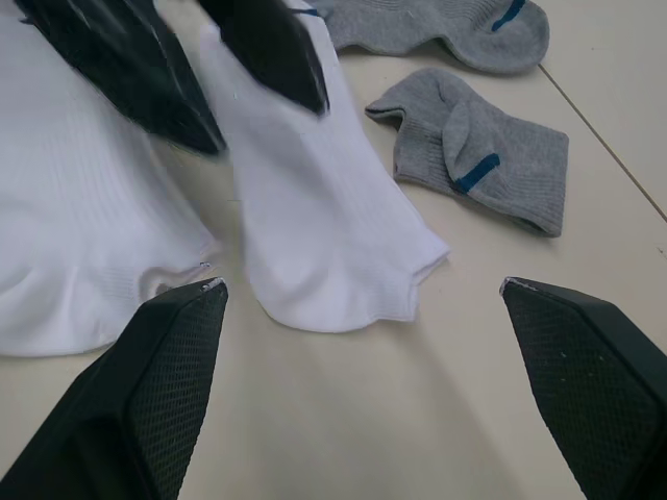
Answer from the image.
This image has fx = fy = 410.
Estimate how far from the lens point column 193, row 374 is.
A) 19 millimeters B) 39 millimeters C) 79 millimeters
C)
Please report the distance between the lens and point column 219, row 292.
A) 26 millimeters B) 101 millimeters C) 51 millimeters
B)
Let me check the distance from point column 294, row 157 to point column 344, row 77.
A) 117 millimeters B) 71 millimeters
B)
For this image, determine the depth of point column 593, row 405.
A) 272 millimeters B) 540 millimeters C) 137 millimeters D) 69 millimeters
D)
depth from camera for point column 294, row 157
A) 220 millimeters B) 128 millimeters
A)
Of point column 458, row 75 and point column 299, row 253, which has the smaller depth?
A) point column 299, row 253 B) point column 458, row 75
A)
